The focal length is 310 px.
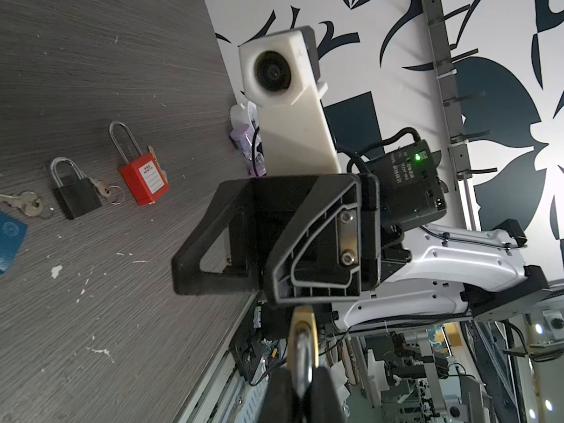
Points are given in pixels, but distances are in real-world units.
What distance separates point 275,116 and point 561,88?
73.8cm

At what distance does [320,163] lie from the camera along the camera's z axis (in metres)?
0.192

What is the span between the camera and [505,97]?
0.634 metres

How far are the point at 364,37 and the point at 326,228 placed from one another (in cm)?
63.8

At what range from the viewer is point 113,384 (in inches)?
11.52

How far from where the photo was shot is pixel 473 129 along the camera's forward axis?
0.665 m

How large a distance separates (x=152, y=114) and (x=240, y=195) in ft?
1.020

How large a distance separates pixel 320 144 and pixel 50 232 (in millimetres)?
238

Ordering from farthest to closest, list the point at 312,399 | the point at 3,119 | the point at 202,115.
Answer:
1. the point at 202,115
2. the point at 3,119
3. the point at 312,399

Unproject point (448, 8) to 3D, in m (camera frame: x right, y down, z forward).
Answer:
(0.340, -0.385, 0.615)

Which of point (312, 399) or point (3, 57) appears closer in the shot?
point (312, 399)

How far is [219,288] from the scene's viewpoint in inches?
6.10

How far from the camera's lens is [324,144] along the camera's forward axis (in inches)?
7.33

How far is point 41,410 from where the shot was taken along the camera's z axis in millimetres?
238

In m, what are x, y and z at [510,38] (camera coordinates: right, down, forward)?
(0.460, -0.325, 0.604)

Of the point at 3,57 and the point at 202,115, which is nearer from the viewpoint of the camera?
the point at 3,57

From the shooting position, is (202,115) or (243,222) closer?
(243,222)

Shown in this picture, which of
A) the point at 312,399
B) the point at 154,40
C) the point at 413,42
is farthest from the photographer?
the point at 413,42

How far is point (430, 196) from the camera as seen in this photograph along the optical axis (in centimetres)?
23.1

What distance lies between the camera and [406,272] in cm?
33.2

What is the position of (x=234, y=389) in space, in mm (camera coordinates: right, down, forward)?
(-66, 240, 457)

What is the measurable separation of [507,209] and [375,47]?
1.496 ft

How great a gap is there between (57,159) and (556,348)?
854mm
